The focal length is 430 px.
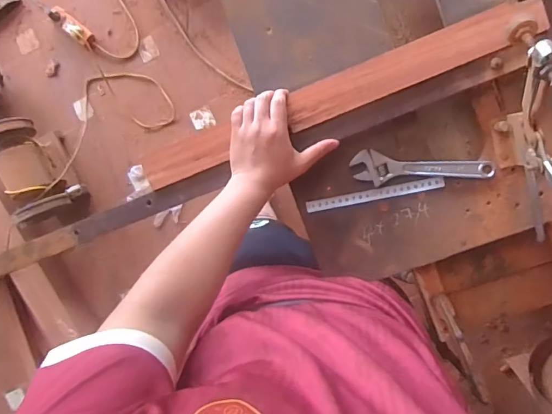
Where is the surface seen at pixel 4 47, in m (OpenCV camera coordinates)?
(-0.965, -0.567, 1.563)

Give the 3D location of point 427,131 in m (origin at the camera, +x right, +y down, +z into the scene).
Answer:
(0.236, -0.118, 0.672)

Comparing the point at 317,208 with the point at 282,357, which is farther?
the point at 317,208

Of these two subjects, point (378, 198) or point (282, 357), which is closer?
point (282, 357)

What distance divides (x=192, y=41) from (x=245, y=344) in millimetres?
1302

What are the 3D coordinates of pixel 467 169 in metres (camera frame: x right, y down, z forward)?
(0.273, -0.053, 0.613)

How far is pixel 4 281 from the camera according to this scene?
1.573 metres

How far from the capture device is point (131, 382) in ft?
1.143

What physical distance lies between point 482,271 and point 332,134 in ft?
1.098

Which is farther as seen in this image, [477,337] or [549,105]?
[477,337]

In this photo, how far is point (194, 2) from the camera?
1.479 metres

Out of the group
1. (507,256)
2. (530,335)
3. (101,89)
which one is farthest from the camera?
(101,89)

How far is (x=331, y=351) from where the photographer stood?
426mm

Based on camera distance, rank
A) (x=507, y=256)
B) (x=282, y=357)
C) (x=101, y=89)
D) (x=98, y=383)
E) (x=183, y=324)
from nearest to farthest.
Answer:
(x=98, y=383), (x=282, y=357), (x=183, y=324), (x=507, y=256), (x=101, y=89)

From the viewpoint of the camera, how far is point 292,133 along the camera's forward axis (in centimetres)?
60.4

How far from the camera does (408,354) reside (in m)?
0.450

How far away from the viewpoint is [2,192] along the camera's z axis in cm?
145.3

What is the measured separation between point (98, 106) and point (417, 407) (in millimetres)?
1544

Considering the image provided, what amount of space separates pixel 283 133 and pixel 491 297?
430mm

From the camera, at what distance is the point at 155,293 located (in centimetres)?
45.1

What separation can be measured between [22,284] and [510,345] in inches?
67.09

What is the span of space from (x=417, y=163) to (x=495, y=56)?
17.0cm

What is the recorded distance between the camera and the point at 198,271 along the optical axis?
48.0cm
